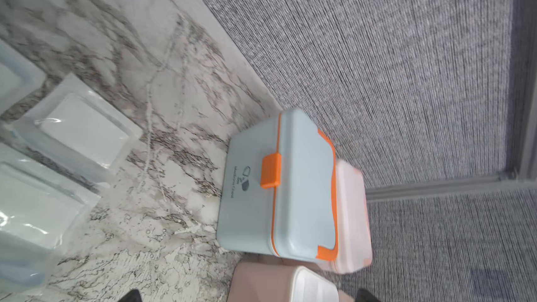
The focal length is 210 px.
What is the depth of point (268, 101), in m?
0.540
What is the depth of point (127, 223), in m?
0.270
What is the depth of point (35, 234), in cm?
21.0
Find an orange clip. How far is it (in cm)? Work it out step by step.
Pixel: (271, 169)
Edges: (270, 187), (272, 153)
Span in pixels = sqrt((272 - 270)**2 + (187 - 153)**2) = 34 px
Actual span ~ 4.7 cm
Depth = focal length * actual span / span in pixels = 210 * 4.7 / 34 = 29.0 cm
